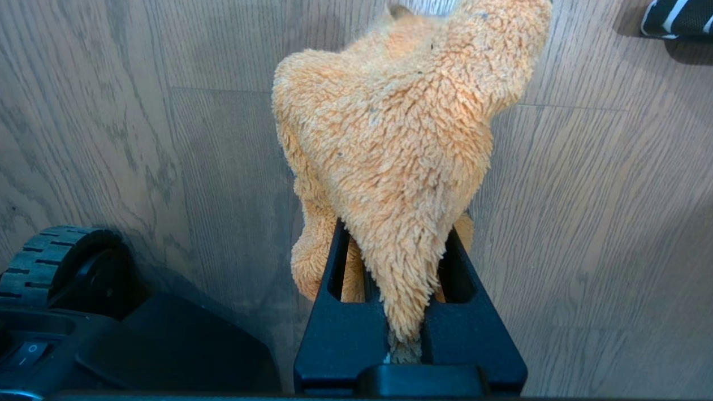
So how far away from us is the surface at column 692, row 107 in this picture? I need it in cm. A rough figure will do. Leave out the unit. 37
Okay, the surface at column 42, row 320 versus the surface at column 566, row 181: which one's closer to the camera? surface at column 42, row 320
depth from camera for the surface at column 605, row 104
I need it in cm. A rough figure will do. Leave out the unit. 37
